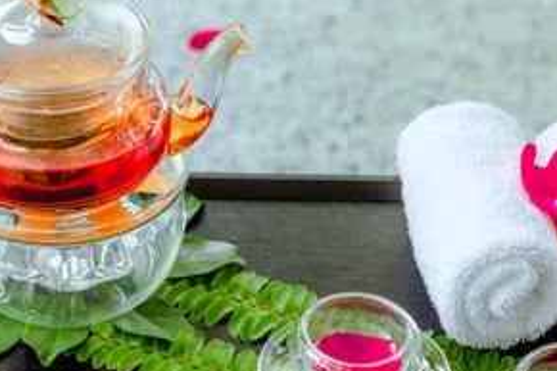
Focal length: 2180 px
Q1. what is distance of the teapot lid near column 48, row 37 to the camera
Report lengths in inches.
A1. 41.4 inches

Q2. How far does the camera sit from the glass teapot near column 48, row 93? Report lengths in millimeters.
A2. 1023 millimeters

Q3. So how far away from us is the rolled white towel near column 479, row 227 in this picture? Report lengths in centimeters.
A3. 108.8 centimeters

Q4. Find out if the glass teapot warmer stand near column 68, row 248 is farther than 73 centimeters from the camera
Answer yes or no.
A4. yes

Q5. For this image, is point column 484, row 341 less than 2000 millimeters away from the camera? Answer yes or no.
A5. yes

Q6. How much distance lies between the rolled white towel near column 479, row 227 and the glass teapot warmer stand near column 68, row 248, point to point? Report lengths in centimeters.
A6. 20.6 centimeters

